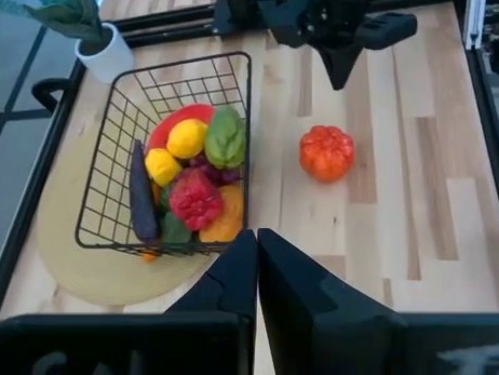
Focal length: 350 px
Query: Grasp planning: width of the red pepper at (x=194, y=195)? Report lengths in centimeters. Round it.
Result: About 7 cm, judging by the image.
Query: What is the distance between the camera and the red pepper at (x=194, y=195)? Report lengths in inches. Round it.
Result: Looks like 17 in.
